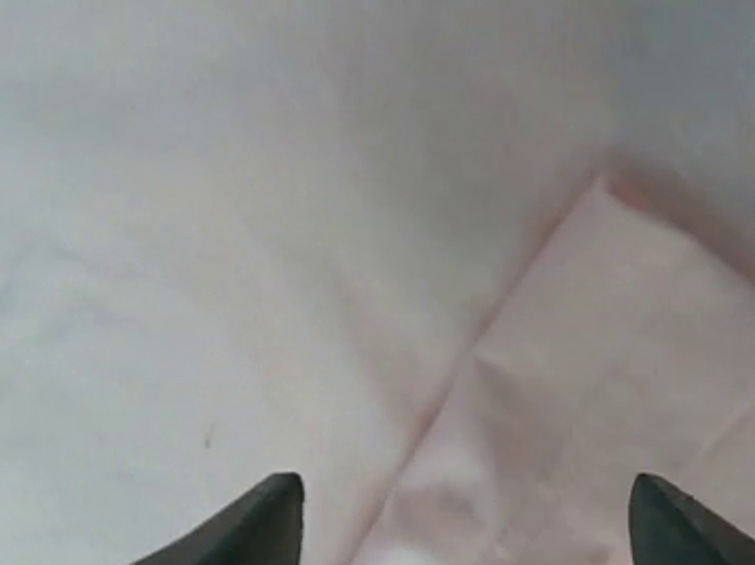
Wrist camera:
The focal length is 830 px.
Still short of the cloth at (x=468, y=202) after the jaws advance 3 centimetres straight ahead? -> Yes.
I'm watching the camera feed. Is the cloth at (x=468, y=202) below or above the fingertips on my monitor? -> Above.
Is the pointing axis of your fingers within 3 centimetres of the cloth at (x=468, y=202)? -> Yes.
